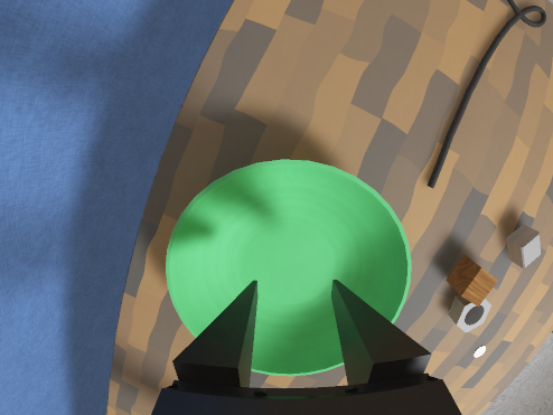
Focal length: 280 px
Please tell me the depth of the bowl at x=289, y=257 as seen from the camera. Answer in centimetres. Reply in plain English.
In camera coordinates, the bowl at x=289, y=257 has a depth of 23.0 cm.
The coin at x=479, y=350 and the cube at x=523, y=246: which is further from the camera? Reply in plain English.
From the camera's viewpoint, the farther of the coin at x=479, y=350 and the cube at x=523, y=246 is the coin.
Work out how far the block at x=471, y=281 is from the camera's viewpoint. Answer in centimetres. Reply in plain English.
The block at x=471, y=281 is at a depth of 20.1 cm.
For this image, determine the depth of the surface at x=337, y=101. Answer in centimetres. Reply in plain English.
The surface at x=337, y=101 lies at roughly 20.1 cm from the camera.
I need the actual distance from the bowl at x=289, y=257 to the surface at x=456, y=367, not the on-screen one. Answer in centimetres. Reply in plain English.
Straight-line distance, the bowl at x=289, y=257 to the surface at x=456, y=367: 26.7 cm.
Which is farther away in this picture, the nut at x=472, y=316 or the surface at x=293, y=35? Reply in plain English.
Of the two, the nut at x=472, y=316 and the surface at x=293, y=35, the farther is the nut at x=472, y=316.
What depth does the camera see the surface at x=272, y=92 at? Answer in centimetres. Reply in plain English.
The camera is separated from the surface at x=272, y=92 by 20.2 cm.
